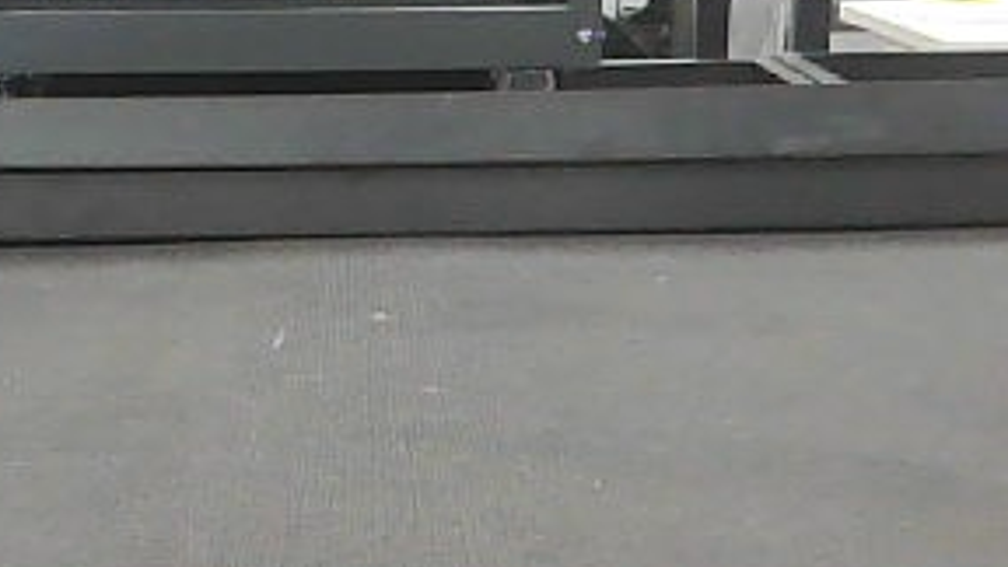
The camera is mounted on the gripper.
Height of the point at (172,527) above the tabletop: 0 millimeters
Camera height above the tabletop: 215 millimeters
